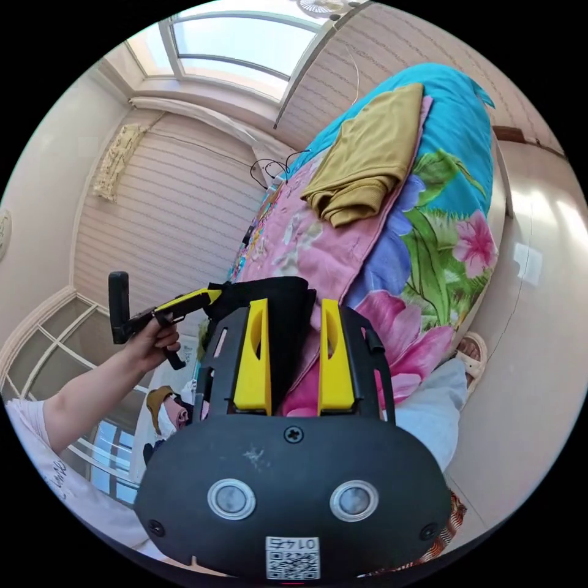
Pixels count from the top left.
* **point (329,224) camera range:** 0.44 m
